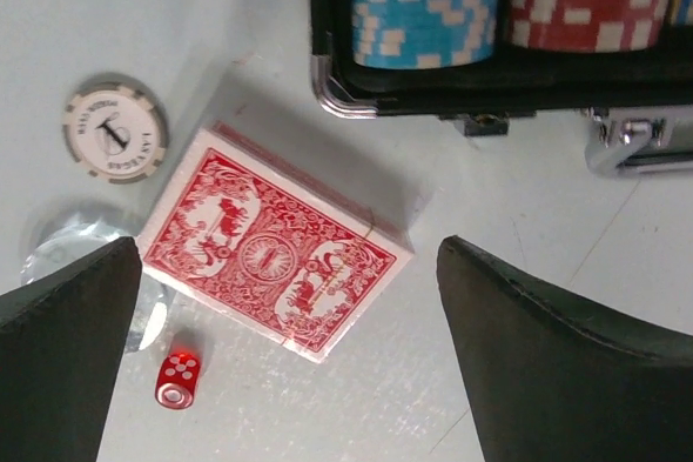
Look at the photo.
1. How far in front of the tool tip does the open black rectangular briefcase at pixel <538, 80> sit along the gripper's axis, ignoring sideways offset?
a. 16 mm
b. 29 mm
b.
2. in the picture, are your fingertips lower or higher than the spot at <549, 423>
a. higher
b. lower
a.
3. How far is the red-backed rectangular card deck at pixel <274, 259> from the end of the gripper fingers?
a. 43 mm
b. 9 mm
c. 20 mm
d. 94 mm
a.
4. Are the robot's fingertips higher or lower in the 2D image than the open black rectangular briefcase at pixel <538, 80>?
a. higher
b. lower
b.
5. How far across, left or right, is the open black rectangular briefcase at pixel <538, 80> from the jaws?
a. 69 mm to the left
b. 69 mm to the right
b.
